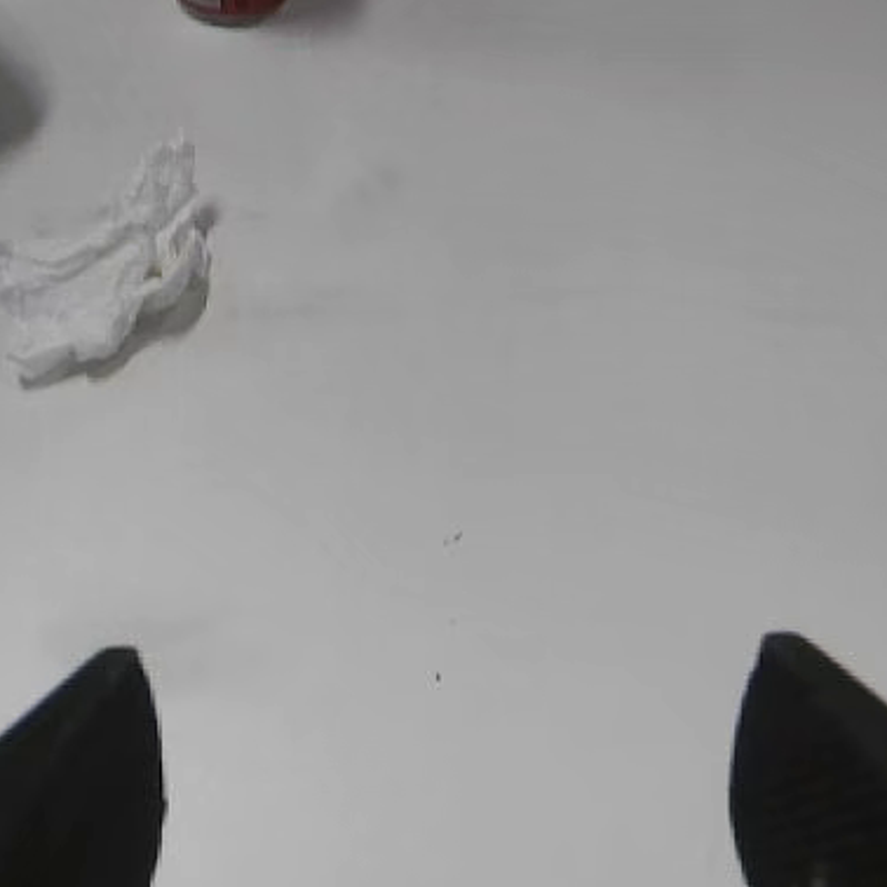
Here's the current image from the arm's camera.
Compute the lateral displacement of the white waste paper wad at [73, 292] from the center of the fingertips.
13.4 cm to the left

The white waste paper wad at [73, 292] — how far ahead of the fingertips along the approach axis?
32.1 cm

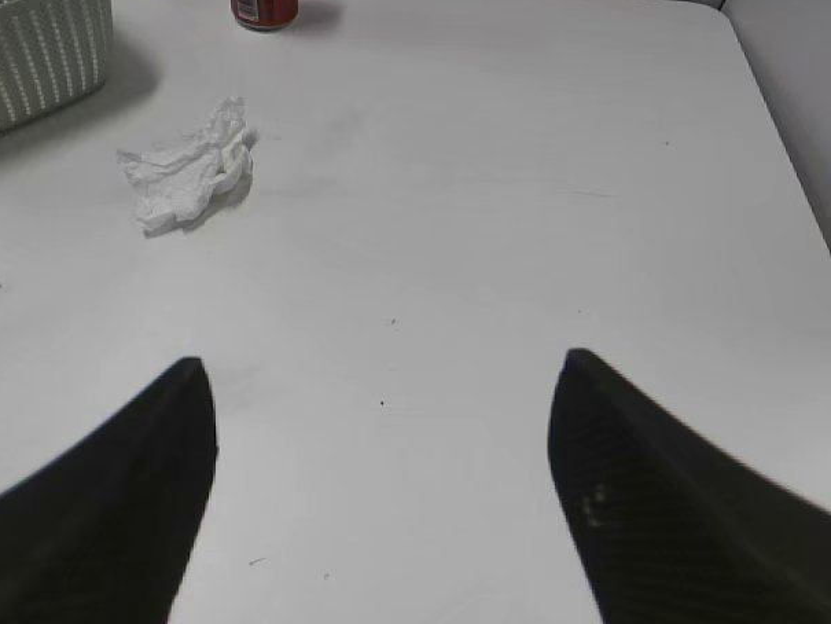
Compute the lateral displacement of the white waste paper wad at [176, 177] from the center of the fingertips.
13.2 cm to the left

The white waste paper wad at [176, 177] — how far ahead of the fingertips along the approach axis?
33.1 cm

